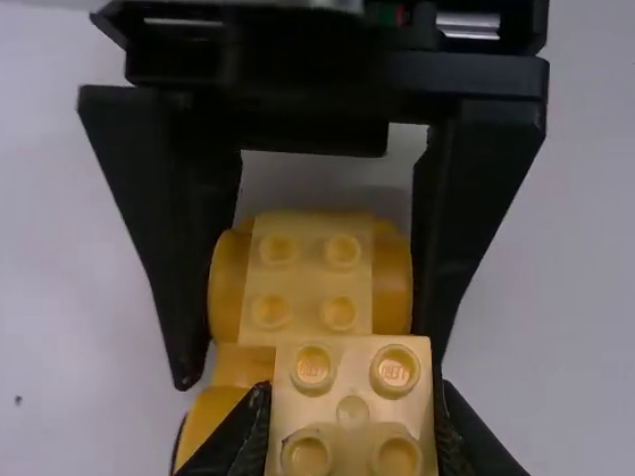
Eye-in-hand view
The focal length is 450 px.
1. How much farther into the scene does point column 49, row 147 lie than point column 493, row 30? (in inches) No need to be exact. Digits only.
4
2. How far is point column 553, row 273 from me, looking through this camera? (in inches) No need to be exact. Digits only.
6
3. Depth estimate for point column 366, row 109, please. (in inches) No need to be exact. Digits only.
4
